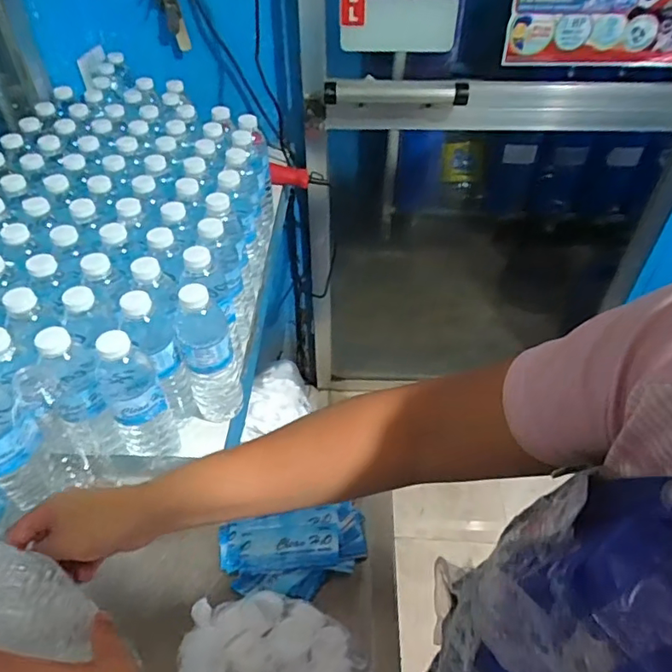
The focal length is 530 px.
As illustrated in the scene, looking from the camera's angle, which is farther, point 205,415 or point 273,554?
point 205,415

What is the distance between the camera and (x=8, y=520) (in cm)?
48.5

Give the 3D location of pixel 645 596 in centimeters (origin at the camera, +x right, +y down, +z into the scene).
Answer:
(12.0, 10.1, 20.6)

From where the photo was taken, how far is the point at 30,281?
653mm

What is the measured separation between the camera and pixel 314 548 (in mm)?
542

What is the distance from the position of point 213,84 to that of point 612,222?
1.894m

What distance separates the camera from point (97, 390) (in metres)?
0.578

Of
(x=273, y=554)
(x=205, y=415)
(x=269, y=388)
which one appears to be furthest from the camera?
(x=269, y=388)

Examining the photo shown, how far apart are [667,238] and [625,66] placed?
50.5cm

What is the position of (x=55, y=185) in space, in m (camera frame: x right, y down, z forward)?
(-0.400, -0.215, 0.760)

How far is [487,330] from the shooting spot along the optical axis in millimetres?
2179

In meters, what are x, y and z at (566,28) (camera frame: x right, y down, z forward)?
(0.456, -0.607, 1.052)

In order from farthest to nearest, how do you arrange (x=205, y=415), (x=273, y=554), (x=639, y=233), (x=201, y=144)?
1. (x=639, y=233)
2. (x=201, y=144)
3. (x=205, y=415)
4. (x=273, y=554)

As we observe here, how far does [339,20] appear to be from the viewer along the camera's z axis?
3.526 ft

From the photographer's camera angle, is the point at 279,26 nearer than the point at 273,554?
No

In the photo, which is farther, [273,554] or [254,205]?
[254,205]

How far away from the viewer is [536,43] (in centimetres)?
106.5

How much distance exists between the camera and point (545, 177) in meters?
2.261

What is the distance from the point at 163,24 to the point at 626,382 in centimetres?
116.9

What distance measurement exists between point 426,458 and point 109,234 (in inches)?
19.59

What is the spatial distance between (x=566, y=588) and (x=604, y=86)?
119.2 centimetres

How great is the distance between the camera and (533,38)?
1.059 m

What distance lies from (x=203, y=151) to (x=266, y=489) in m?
0.612
